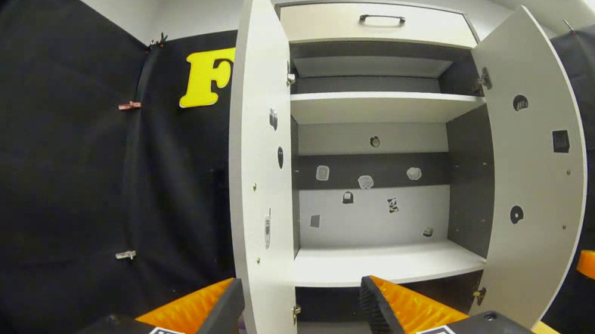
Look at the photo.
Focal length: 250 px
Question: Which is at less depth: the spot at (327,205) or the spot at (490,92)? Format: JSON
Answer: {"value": "spot at (490,92)"}

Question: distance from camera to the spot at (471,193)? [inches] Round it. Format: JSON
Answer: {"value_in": 22}

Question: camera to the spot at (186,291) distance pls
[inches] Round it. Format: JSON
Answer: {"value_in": 34}

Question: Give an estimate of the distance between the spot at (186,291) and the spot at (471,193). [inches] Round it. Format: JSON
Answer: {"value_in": 46}

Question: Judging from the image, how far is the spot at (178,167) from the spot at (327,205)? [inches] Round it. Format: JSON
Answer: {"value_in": 24}

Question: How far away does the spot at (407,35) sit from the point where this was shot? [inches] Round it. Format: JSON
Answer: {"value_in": 18}

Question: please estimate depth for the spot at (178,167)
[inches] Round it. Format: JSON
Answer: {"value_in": 35}

